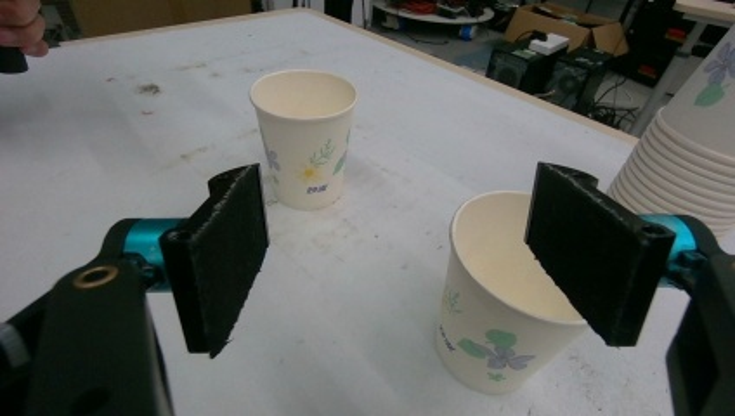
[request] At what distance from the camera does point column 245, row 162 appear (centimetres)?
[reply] 31.7 cm
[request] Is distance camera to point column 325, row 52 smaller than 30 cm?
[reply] No
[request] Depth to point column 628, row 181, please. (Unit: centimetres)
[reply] 25.0 cm
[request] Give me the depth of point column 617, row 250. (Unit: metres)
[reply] 0.073 m
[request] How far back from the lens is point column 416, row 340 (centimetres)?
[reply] 20.7 cm
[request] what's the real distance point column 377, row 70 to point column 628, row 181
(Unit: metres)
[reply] 0.336 m
